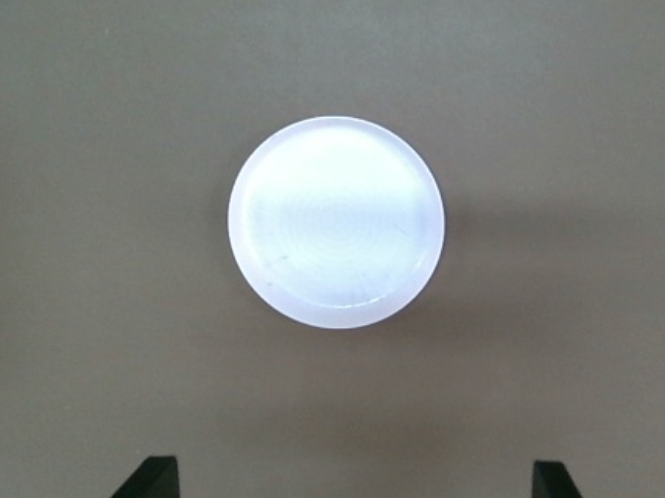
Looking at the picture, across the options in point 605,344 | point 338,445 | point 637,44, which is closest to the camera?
point 637,44

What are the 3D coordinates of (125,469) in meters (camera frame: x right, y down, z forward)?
(-0.201, 0.217, 0.612)

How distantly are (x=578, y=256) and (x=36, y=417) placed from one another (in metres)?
0.534

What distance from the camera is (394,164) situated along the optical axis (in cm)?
51.2

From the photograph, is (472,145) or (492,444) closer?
(472,145)

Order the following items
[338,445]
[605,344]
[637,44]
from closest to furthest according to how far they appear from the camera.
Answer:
1. [637,44]
2. [605,344]
3. [338,445]

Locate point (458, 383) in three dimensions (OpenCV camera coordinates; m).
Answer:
(0.119, 0.126, 0.554)

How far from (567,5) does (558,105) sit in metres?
0.079

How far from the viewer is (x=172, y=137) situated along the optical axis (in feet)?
1.755

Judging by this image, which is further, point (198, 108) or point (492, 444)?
point (492, 444)

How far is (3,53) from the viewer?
0.535 metres

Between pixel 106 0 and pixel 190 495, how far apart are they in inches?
18.12

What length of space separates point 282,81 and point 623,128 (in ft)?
0.956

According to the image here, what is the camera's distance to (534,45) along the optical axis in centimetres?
48.3

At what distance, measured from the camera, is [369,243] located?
53.1cm

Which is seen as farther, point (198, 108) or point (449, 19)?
point (198, 108)

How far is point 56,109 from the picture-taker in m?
0.541

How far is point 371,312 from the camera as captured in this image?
1.763ft

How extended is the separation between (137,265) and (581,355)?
16.28 inches

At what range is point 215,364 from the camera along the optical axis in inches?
22.73

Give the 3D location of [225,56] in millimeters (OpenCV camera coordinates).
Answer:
(-88, -160, 515)

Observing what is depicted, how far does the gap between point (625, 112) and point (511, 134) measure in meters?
0.098

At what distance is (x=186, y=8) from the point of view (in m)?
0.510
